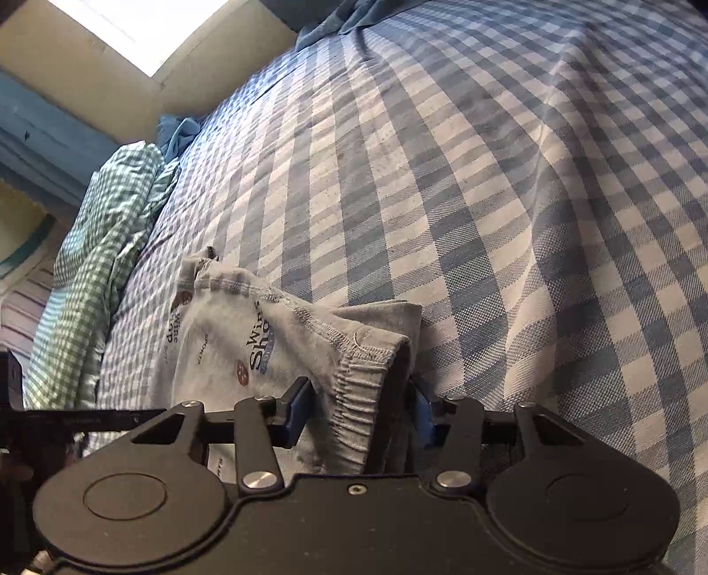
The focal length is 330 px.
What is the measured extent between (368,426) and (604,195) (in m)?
0.171

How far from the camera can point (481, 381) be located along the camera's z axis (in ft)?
0.478

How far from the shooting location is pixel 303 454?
13.8 centimetres

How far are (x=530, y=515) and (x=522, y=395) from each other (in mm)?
79

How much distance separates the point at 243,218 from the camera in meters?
0.355

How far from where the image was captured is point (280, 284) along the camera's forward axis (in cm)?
26.1

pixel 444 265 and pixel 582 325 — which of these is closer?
pixel 582 325

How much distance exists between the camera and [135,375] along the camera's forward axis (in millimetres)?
388

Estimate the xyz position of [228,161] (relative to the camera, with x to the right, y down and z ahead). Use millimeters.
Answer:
(-229, -252, 509)

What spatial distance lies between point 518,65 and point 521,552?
0.340 metres

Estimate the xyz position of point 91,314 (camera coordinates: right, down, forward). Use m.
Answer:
(-0.548, 0.019, 0.511)

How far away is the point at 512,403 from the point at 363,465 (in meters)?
0.064

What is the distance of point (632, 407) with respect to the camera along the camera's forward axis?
0.318 ft

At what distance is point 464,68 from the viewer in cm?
26.0

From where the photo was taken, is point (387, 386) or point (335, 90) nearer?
point (387, 386)

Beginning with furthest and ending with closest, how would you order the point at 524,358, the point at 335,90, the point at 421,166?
the point at 335,90, the point at 421,166, the point at 524,358

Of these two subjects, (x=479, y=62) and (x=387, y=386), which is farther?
(x=479, y=62)

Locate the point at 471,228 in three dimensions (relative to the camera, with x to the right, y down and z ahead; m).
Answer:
(0.066, -0.045, 0.185)

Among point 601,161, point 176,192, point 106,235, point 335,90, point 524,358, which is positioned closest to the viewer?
point 524,358

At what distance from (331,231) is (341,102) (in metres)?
0.227

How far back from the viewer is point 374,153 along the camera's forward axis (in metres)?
0.271

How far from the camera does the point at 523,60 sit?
219 mm
